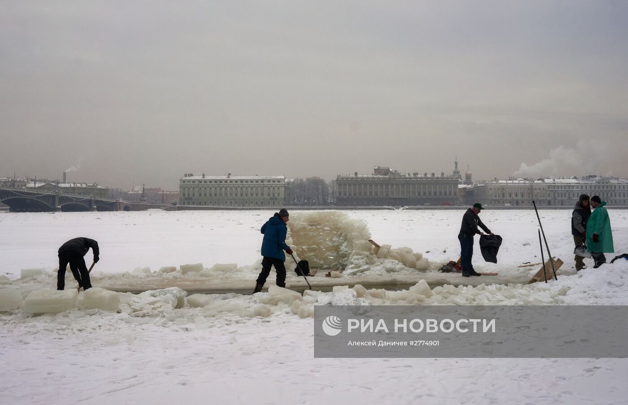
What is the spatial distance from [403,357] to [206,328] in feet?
8.51

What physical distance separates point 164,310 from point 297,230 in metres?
5.91

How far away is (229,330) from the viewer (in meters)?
6.22

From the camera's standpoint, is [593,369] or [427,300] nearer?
[593,369]

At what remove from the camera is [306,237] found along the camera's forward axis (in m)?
12.5

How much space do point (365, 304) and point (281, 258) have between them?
2.00m

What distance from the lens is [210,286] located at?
9234mm

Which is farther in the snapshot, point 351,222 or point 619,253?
point 351,222

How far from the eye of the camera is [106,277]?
1034cm

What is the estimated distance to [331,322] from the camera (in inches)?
252

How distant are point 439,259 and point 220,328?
8297mm

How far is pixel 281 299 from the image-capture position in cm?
752

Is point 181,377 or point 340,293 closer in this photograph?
point 181,377

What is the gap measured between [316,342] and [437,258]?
8542 mm

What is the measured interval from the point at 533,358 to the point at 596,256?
16.2ft

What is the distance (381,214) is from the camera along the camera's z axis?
60.2 m

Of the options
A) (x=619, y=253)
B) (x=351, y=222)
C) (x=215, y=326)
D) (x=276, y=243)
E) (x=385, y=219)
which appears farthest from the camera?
(x=385, y=219)

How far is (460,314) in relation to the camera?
21.8 feet

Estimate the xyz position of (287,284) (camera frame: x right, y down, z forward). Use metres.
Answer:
(-0.51, 1.57, 9.52)

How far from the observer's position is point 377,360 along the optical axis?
499 cm

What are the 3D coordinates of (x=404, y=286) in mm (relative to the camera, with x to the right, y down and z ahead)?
(1715, 1584, 9336)

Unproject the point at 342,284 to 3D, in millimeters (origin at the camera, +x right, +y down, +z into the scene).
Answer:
(537, 1565, 9477)

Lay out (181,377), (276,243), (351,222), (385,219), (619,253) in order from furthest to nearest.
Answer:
1. (385,219)
2. (351,222)
3. (619,253)
4. (276,243)
5. (181,377)
